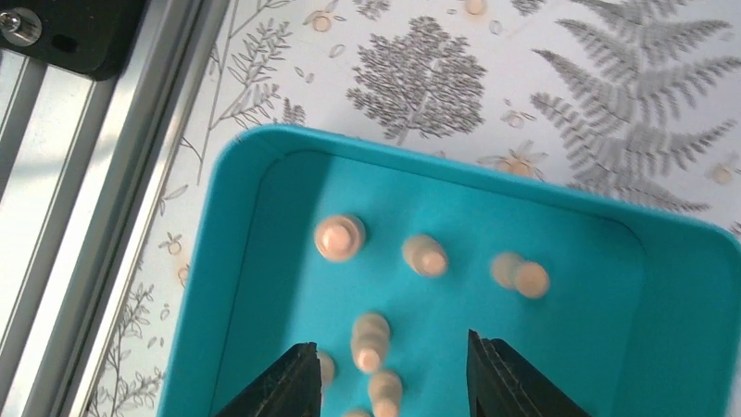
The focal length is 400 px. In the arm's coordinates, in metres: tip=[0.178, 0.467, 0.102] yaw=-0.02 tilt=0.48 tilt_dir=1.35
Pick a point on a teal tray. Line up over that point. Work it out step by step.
Teal tray: pixel (628, 334)
Where the gripper would land: (385, 302)
Error right in the picture ≈ 0.115 m
Error up in the picture ≈ -0.018 m
Picture right, in the arm's axes = (cos(yaw), sin(yaw)) = (cos(-0.02), sin(-0.02)) = (1.000, -0.020)
Picture up, in the arm's axes = (-sin(yaw), cos(yaw)) = (0.020, 1.000)
Move = error right × picture right + error up × picture up = 0.115 × (1.000, -0.020) + (-0.018) × (0.020, 1.000) = (0.115, -0.020) m
Goal = tip + move = (0.178, 0.467) + (0.115, -0.020) = (0.293, 0.447) m
Distance to move = √(0.115² + (-0.020)²) = 0.117 m
Lined up before moving (within 0.02 m)? 0.117 ≥ 0.02, so no
